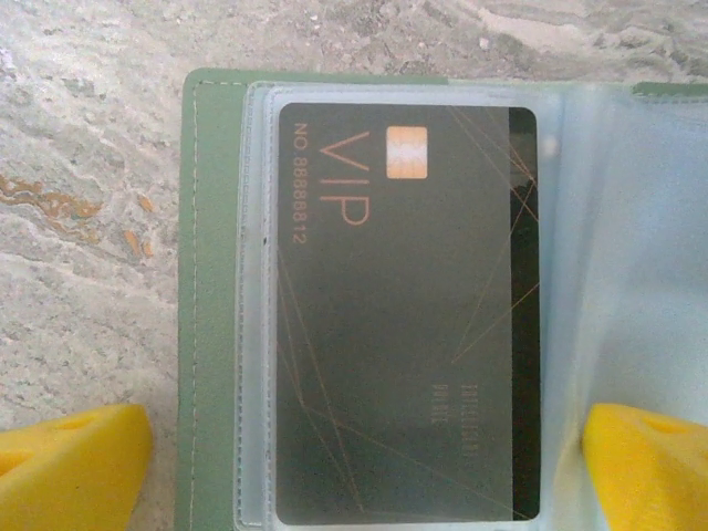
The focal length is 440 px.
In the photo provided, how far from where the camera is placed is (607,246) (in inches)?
3.76

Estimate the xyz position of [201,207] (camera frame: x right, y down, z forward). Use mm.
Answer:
(-37, -14, 101)

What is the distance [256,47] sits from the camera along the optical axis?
0.339 ft

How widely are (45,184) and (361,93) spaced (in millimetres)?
77

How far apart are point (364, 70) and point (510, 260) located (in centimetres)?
5.6

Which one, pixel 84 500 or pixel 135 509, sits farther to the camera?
pixel 135 509

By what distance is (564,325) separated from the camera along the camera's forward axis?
0.094 metres

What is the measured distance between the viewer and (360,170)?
95 millimetres

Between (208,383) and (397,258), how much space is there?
51 mm

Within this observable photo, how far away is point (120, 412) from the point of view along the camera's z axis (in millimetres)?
85

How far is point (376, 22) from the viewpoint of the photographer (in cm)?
10.4

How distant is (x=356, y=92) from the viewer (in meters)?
0.097

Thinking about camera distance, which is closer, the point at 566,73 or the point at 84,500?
the point at 84,500

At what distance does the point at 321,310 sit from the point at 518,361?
1.73 inches

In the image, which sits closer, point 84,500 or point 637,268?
point 84,500

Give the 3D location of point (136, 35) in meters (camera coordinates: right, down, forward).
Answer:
(-0.054, -0.056, 0.104)

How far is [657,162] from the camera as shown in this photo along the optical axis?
97mm

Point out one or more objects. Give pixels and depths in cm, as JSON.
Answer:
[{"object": "card holder", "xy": [212, 333], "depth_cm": 9.8}]
